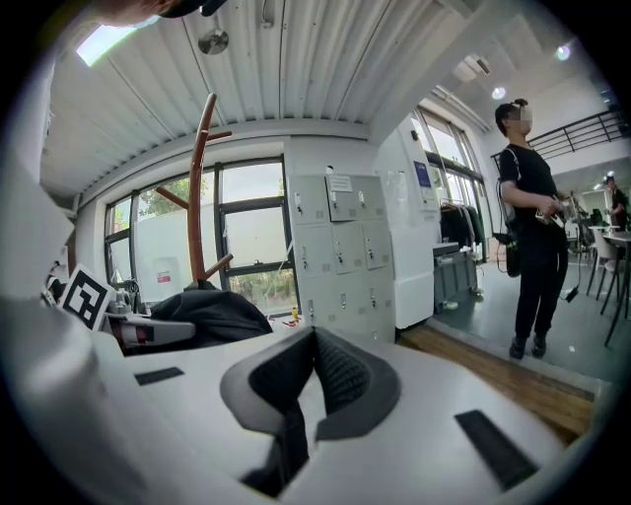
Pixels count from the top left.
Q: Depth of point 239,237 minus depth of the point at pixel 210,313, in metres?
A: 1.58 meters
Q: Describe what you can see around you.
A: You are in a bright indoor space with a corrugated white ceiling, large dark-framed windows and a block of pale lockers. A wooden coat stand rises near the windows, and a person stands on the right with tables and chairs behind them. Your dark gripper jaws are in the foreground above a white surface.
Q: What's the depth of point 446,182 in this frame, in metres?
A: 2.59 meters
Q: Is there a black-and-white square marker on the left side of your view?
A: Yes, a square marker with a black-and-white pattern is on the left.
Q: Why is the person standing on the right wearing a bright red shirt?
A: Their shirt is black, not red.
